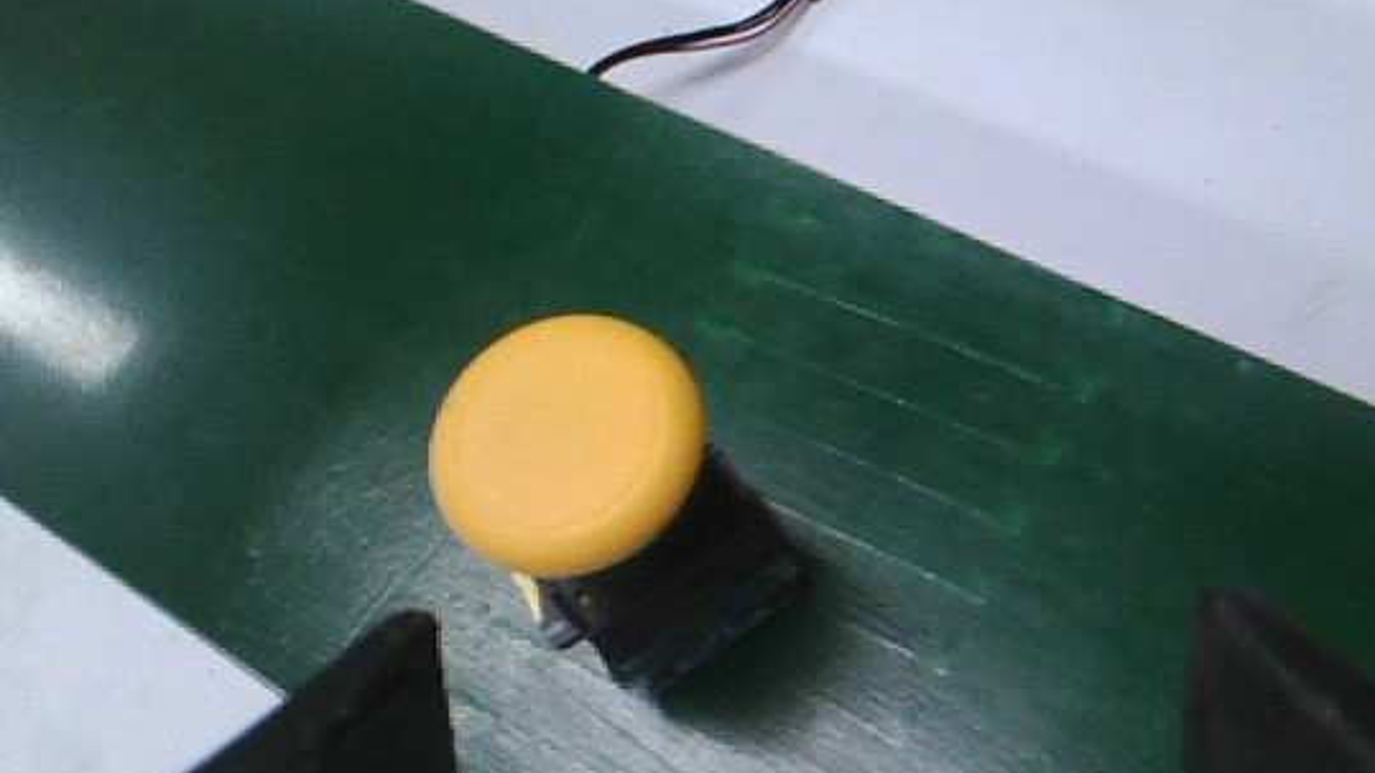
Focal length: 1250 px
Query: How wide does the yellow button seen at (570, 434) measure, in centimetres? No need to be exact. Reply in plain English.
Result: The yellow button seen at (570, 434) measures 4 centimetres across.
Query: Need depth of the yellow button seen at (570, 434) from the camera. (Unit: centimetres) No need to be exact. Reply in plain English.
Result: From where the picture was taken, the yellow button seen at (570, 434) is about 17 centimetres away.
